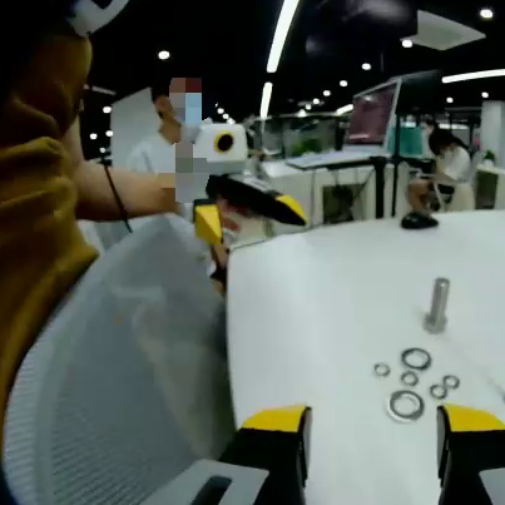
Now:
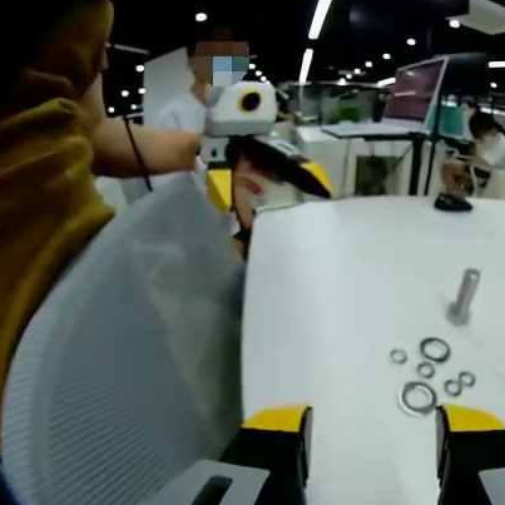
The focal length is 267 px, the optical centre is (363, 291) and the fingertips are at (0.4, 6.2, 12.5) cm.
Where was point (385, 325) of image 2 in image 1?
[366, 340]
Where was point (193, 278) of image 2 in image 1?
[175, 321]
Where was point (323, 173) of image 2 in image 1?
[298, 204]
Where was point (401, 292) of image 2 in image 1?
[377, 309]
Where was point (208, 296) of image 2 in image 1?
[192, 338]
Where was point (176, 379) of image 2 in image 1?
[167, 420]
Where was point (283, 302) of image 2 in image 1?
[266, 330]
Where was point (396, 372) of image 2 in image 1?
[381, 384]
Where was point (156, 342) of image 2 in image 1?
[145, 384]
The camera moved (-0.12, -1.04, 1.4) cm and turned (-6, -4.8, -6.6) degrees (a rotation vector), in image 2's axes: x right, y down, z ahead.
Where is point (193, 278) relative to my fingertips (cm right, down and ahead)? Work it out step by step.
In image 1: (175, 321)
Lens distortion: too large to triangulate
Estimated depth ≈ 25.6 cm
Right of the camera ≈ -19.1 cm
Down from the camera ≈ -1.4 cm
From the fingertips = (right, down, depth) - fingertips = (-19.1, -1.4, 25.6) - (0.4, 6.2, 12.5) = (-19.5, -7.6, 13.1) cm
Between the fingers? no
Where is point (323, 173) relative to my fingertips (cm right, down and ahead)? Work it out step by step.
In image 1: (298, 204)
Lens distortion: small
Corrected for the turn = (298, 204) rotated by (6, 4.8, 6.6) degrees = (331, 168)
Disparity in x = 331 - 323 = 8 px, too small to triangulate
Estimated depth ≈ 25.1 cm
Right of the camera ≈ -4.0 cm
Down from the camera ≈ -12.0 cm
From the fingertips = (right, down, depth) - fingertips = (-4.0, -12.0, 25.1) - (0.4, 6.2, 12.5) = (-4.4, -18.2, 12.6) cm
Between the fingers? no
